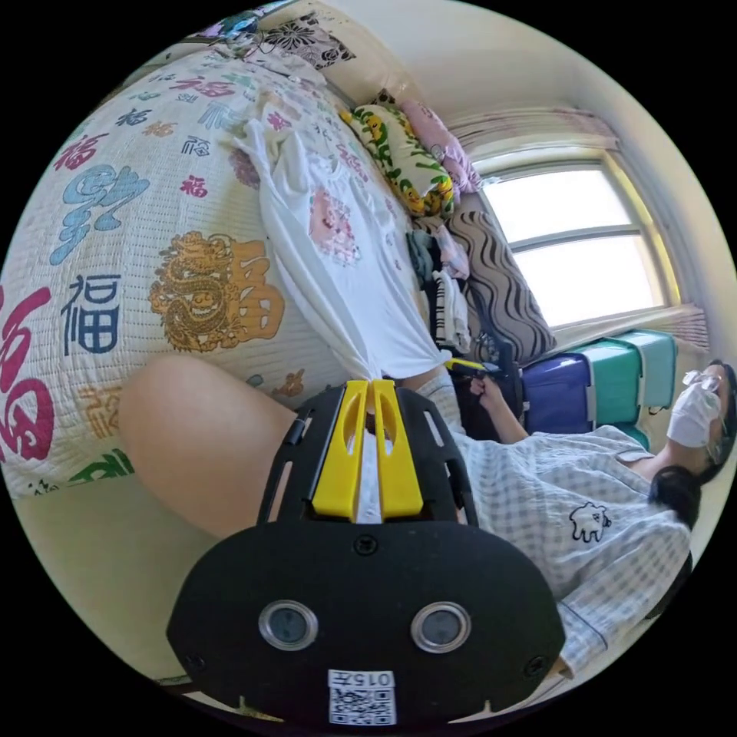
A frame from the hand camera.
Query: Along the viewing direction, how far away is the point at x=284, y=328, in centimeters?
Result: Roughly 32 centimeters
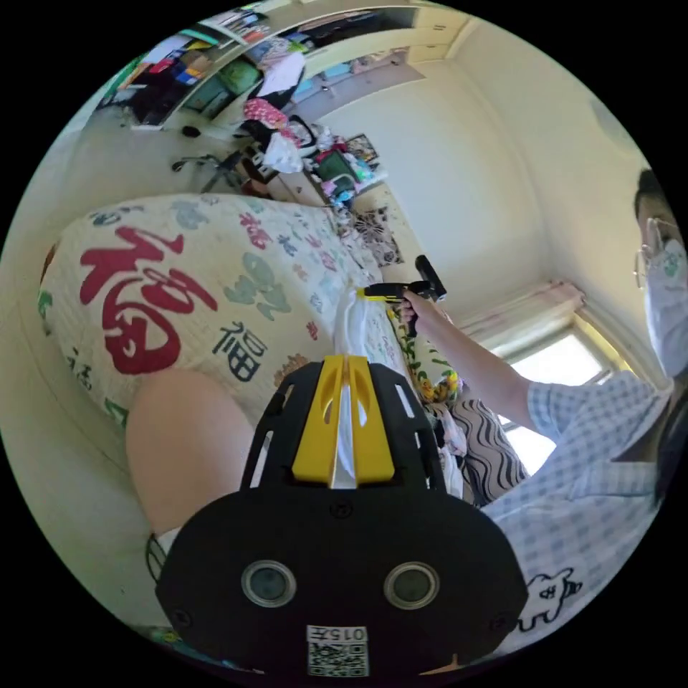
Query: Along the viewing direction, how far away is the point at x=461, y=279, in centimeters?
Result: Roughly 239 centimeters
